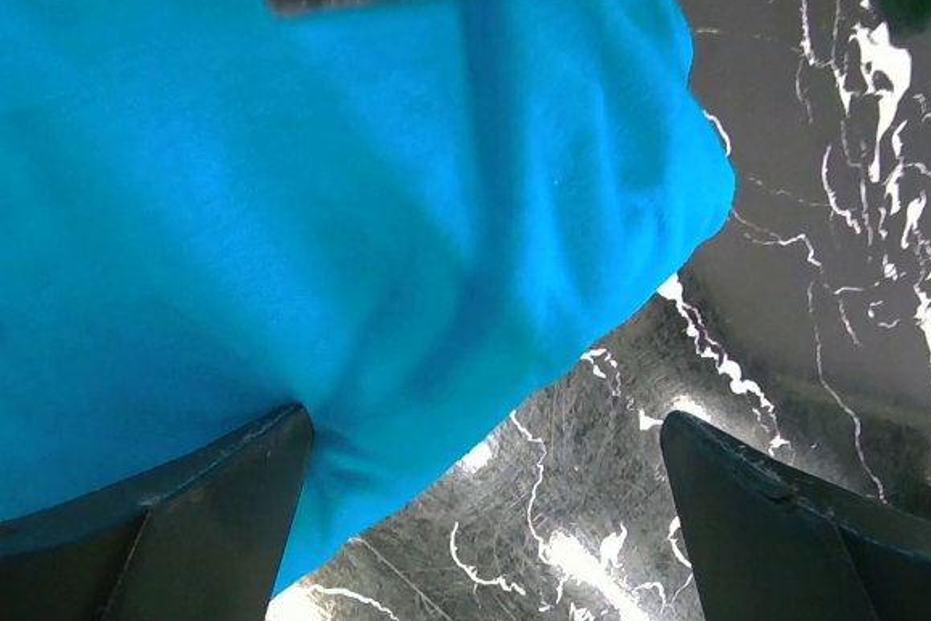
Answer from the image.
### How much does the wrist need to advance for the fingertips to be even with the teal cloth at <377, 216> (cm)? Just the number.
2.7

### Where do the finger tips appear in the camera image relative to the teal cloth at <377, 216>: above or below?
below

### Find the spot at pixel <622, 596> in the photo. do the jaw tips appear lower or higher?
higher

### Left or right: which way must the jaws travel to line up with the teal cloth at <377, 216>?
left

